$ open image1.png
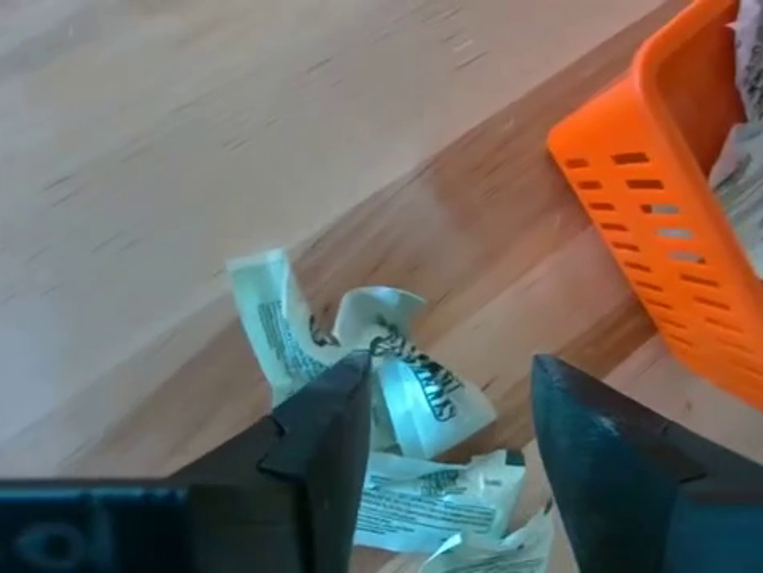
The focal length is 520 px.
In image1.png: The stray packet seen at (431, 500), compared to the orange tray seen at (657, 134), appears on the left side in the image.
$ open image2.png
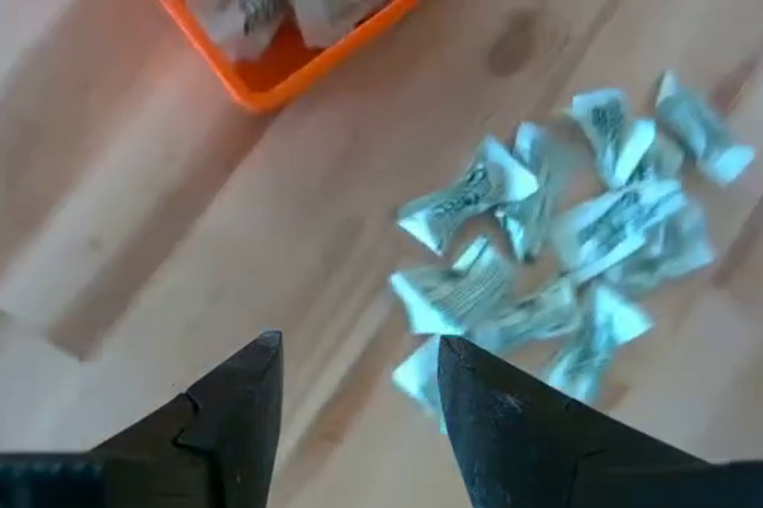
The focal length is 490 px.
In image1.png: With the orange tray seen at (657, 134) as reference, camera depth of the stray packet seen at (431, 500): farther.
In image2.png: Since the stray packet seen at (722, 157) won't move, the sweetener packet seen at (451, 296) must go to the right in the image to meet it.
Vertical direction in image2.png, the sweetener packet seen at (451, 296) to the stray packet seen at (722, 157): up.
